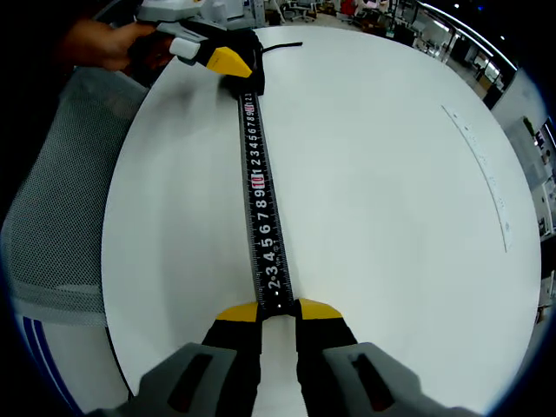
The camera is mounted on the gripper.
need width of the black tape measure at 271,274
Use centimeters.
2.2 cm
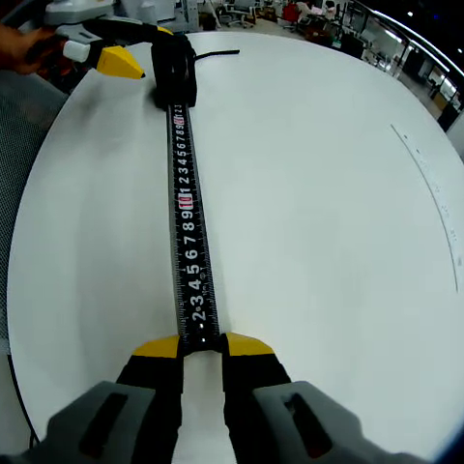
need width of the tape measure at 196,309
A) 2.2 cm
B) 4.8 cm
A
